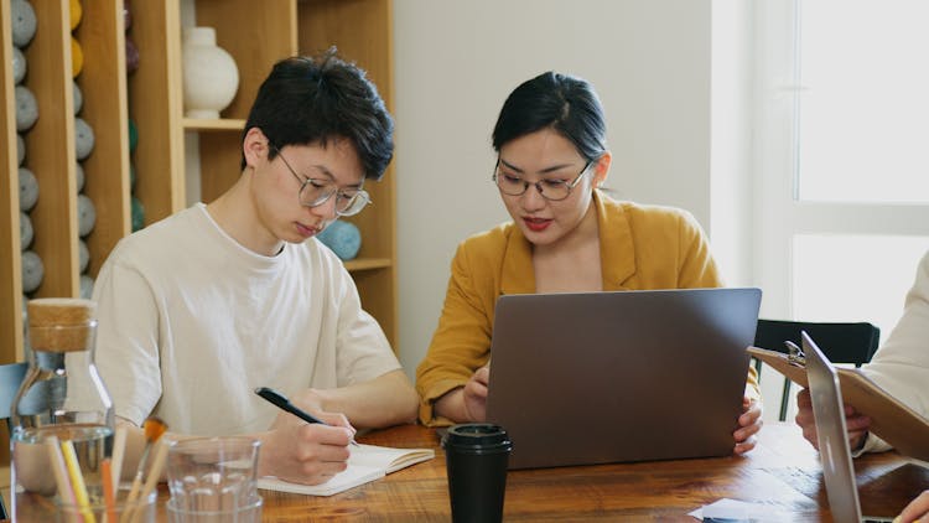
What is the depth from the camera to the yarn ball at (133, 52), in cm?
271.1
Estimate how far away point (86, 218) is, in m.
2.612
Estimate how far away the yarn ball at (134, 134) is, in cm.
275.1
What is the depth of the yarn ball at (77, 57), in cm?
258.0
